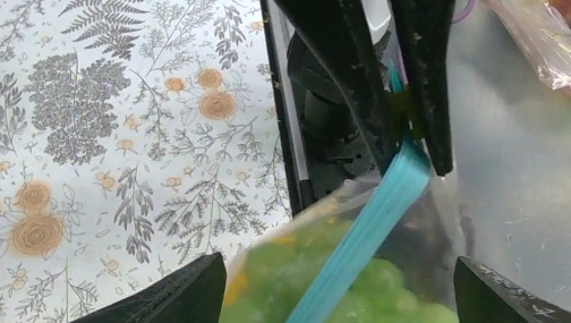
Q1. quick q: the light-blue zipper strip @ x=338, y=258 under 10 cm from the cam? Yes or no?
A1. No.

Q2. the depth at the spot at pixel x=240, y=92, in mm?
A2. 574 mm.

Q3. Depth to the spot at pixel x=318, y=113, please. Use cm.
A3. 49.1 cm.

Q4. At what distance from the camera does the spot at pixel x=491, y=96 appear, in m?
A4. 0.588 m.

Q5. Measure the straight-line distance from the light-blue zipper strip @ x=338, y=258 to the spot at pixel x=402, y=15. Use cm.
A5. 6.3 cm.

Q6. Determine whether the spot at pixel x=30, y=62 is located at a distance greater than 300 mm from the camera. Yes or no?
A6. Yes.

